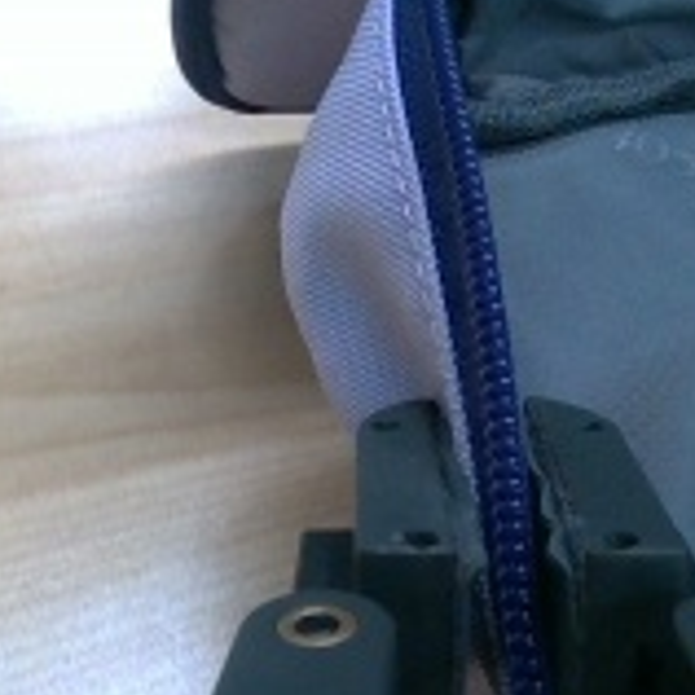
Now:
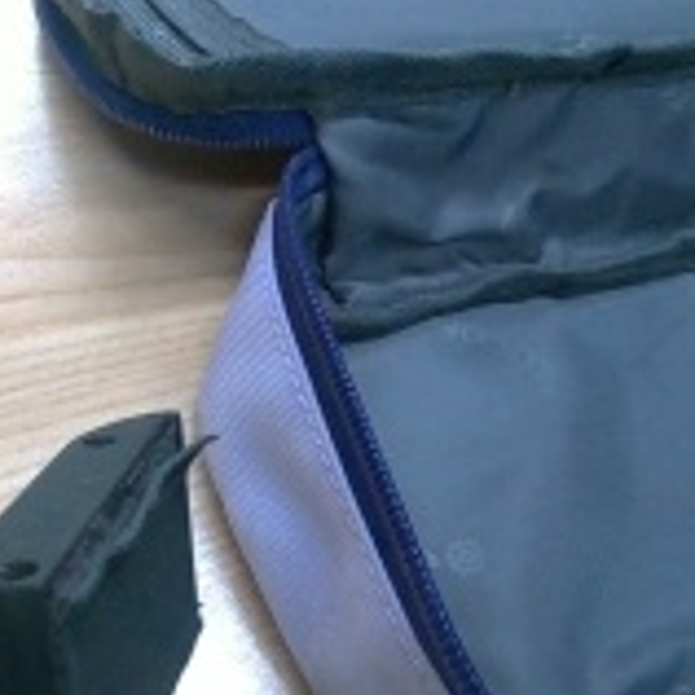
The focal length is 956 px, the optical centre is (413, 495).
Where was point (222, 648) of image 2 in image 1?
out of view
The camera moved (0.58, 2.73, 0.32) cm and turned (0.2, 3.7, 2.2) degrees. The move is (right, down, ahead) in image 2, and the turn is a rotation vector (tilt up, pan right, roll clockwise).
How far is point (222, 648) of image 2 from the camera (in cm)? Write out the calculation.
In image 1: out of view, so can't triangulate
Depth ~ 15.1 cm
